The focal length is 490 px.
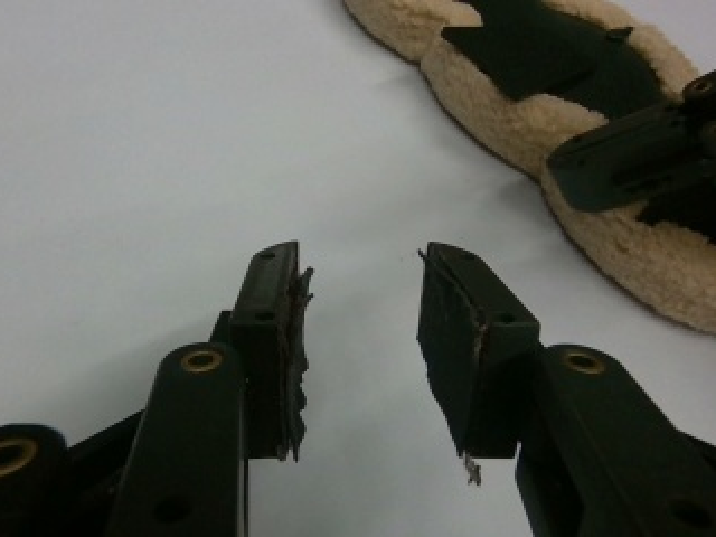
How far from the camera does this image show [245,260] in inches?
6.78

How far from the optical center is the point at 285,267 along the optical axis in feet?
0.313

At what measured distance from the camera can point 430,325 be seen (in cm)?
10.6

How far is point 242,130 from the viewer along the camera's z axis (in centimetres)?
20.8

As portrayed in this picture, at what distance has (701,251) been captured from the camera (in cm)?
17.8

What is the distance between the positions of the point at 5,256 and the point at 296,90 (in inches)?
5.60

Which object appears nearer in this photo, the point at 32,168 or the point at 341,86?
the point at 32,168

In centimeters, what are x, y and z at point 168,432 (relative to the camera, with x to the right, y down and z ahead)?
(-2.4, 2.0, 5.8)

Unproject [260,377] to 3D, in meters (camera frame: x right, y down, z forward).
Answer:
(-0.016, 0.018, 0.079)

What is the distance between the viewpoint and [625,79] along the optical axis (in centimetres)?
23.4

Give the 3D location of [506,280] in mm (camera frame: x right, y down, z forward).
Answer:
(56, 5, 191)

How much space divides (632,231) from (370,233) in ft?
0.309

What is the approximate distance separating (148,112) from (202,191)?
51 millimetres

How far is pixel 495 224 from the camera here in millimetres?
206

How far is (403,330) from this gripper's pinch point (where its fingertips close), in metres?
0.063

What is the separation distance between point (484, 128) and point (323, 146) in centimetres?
7.2

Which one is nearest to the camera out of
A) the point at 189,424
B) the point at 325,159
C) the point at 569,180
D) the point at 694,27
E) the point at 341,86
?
the point at 189,424

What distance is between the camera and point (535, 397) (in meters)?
0.077

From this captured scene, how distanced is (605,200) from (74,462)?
173 mm

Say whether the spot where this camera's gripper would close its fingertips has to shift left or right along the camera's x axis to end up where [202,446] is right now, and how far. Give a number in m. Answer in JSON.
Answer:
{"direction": "left", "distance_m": 0.019}

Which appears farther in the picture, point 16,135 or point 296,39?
point 296,39

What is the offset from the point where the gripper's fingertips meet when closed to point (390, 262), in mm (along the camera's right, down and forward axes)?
(11, -4, 73)

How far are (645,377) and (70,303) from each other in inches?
7.81

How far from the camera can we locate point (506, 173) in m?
0.226

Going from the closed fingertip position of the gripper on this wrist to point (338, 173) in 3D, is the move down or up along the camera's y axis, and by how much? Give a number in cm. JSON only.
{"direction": "up", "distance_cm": 4.2}

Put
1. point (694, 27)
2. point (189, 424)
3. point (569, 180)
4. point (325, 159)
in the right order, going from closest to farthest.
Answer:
point (189, 424) < point (569, 180) < point (325, 159) < point (694, 27)

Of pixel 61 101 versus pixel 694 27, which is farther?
pixel 694 27
